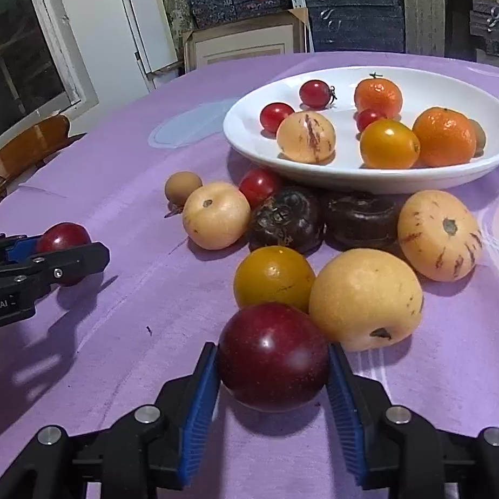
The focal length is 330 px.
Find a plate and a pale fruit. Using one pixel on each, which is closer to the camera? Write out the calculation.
Plate: at (425, 88), depth ≈ 29.8 cm
Pale fruit: at (368, 296), depth ≈ 11.7 cm
Compare the depths: 11.7 < 29.8
Answer: pale fruit
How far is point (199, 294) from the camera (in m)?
0.186
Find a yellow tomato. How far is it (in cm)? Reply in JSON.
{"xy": [389, 145], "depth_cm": 19.1}
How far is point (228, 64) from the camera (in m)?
0.672
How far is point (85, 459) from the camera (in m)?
0.061
